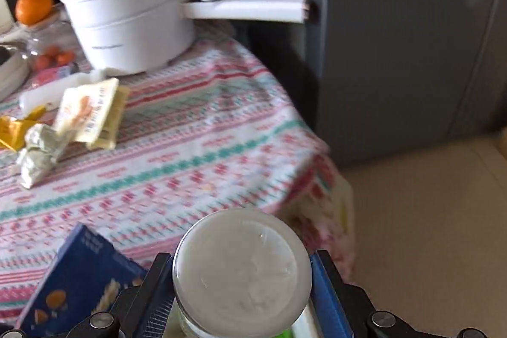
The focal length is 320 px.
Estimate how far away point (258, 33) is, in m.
0.83
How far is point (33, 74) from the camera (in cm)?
59.9
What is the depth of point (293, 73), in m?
0.65
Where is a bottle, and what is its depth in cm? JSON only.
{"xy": [242, 274], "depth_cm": 8.4}
